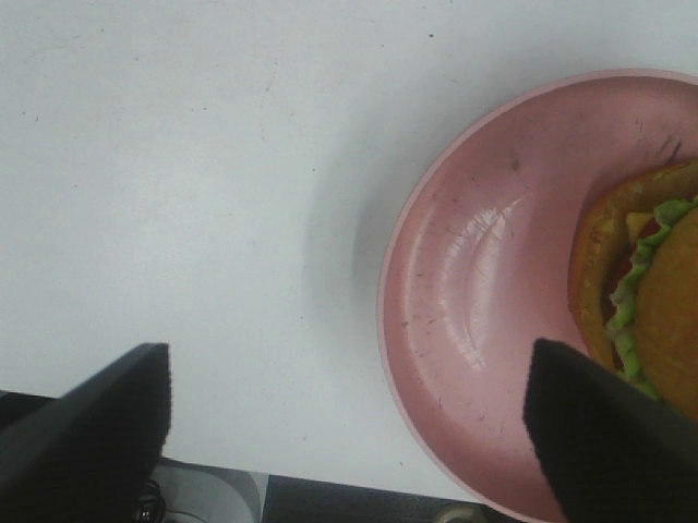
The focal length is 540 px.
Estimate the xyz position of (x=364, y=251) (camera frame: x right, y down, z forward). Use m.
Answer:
(0.008, 0.005, 0.263)

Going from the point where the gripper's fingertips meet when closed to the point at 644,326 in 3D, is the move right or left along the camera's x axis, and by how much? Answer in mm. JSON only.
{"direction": "right", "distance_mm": 106}

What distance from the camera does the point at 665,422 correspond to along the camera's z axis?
8.4 cm

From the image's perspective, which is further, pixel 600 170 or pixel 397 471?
pixel 397 471

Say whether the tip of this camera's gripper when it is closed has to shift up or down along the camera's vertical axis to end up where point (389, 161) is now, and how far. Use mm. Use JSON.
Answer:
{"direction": "up", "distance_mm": 69}

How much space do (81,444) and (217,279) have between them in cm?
18.3

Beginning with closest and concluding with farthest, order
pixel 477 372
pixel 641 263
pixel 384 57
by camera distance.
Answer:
pixel 641 263 < pixel 384 57 < pixel 477 372

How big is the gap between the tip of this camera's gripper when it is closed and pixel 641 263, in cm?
13.9

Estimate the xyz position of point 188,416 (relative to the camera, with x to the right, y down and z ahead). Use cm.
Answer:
(-8.0, 8.8, 27.4)

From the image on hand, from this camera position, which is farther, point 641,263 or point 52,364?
point 52,364

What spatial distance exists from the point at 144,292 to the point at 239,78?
0.111 metres

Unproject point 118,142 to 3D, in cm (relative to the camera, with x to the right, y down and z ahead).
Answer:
(-10.6, -4.5, 25.1)

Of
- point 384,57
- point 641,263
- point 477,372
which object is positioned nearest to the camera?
point 641,263

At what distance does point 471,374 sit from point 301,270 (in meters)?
0.100

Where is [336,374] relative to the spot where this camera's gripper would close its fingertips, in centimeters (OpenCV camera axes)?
(-0.6, 3.5, 15.1)

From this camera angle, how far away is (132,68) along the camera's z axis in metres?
0.247

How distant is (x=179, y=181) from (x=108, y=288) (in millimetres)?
62

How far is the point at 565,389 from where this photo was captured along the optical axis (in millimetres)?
103

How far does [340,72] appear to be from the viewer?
0.822 feet

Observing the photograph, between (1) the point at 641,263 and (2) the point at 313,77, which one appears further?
(2) the point at 313,77

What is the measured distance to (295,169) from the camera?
0.840 ft

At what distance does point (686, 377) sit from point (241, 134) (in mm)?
201

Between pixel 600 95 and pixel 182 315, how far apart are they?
0.214 m

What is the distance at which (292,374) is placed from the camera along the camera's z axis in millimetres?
271

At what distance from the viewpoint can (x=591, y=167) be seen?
0.826ft

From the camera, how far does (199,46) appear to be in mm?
246

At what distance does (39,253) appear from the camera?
0.848ft
